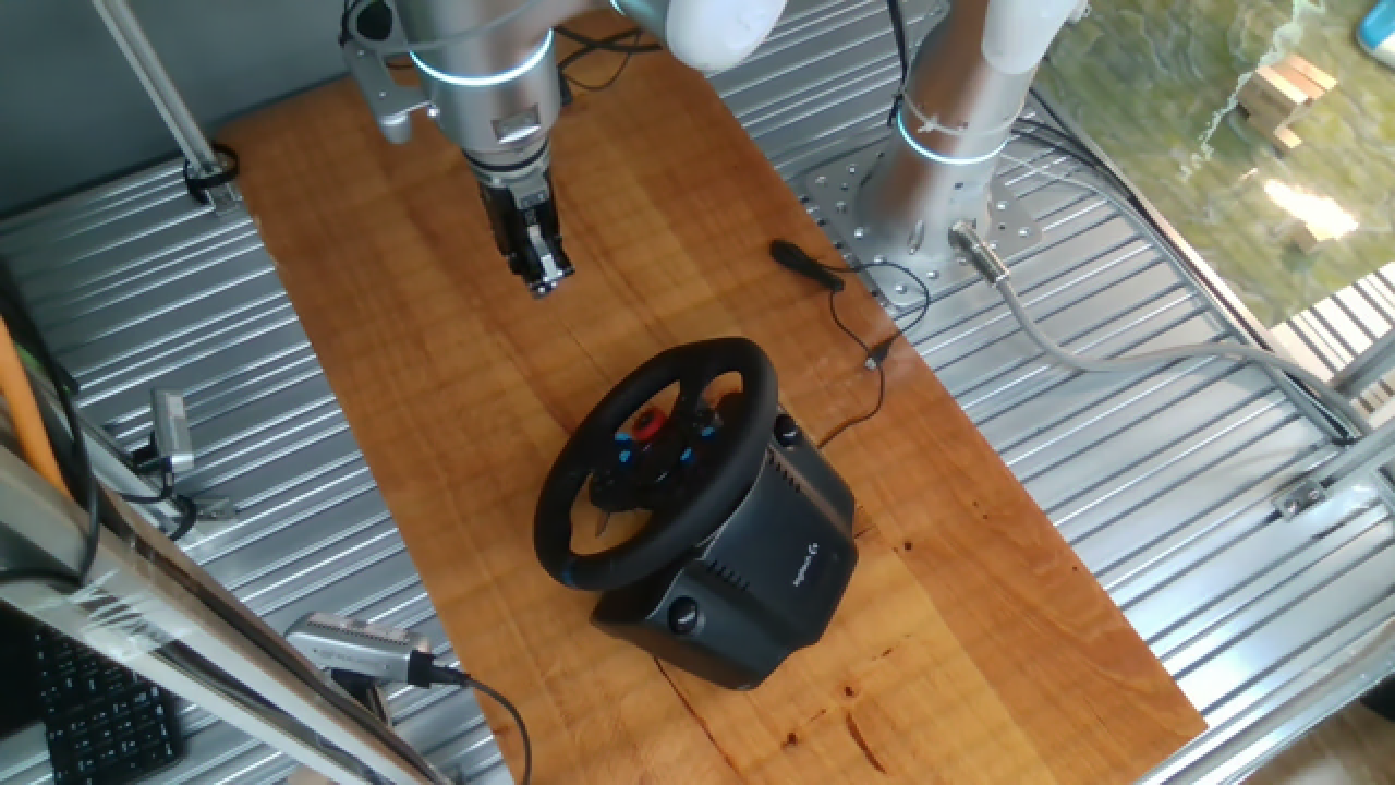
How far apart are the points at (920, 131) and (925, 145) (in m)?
0.016
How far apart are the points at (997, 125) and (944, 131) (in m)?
0.053
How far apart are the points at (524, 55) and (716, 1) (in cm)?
14.7
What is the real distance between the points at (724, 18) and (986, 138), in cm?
51.9
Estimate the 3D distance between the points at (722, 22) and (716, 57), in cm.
2.8
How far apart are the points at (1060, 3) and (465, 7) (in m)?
0.564
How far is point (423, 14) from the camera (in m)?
0.633
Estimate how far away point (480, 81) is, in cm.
68.0
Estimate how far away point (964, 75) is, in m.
0.982
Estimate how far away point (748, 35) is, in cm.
65.0
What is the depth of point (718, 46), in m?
0.637
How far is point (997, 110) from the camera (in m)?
1.017
